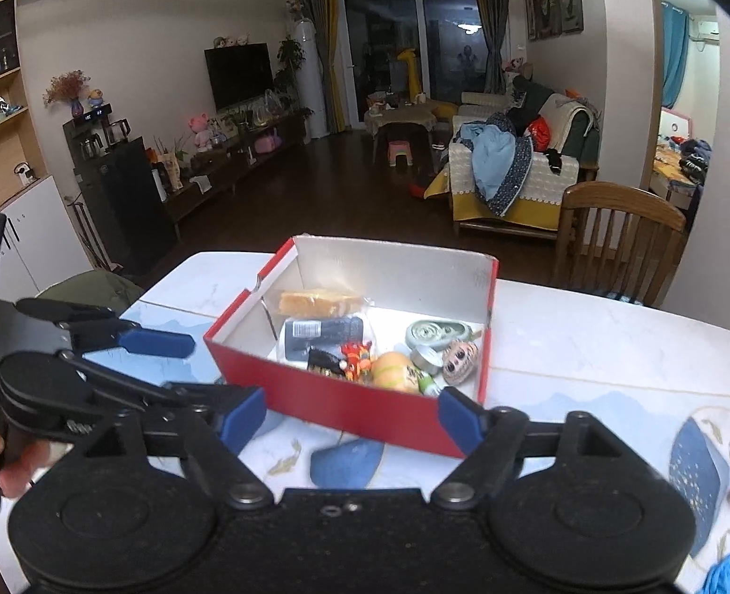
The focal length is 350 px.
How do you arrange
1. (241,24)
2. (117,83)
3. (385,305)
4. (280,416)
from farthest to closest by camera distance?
(241,24) > (117,83) > (385,305) > (280,416)

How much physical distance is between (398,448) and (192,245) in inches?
93.72

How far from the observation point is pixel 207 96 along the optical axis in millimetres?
2705

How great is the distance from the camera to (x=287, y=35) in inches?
139.13

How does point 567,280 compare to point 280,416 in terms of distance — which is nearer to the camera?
point 280,416

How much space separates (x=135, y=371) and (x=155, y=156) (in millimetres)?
2486

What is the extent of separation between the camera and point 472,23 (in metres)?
3.183

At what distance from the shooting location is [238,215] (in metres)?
2.570

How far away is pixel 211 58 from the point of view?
2.573 m

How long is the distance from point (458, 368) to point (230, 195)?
3.081 metres

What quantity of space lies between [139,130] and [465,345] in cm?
286.6

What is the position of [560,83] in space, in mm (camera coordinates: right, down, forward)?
(1506, -1644, 2016)

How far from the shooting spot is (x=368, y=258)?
1.493 feet

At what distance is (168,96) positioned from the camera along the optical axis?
2.277m

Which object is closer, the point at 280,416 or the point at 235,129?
the point at 280,416

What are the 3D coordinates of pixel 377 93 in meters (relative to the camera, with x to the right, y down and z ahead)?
(0.149, -2.211, 3.369)

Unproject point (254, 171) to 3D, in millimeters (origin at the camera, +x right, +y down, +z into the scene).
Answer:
(-1154, -1323, 3410)

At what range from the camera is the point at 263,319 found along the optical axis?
16.71 inches

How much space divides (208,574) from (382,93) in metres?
4.035

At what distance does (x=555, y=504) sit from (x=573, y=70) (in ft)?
8.531

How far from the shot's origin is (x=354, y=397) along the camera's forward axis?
292 mm

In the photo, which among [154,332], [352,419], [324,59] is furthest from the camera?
[324,59]
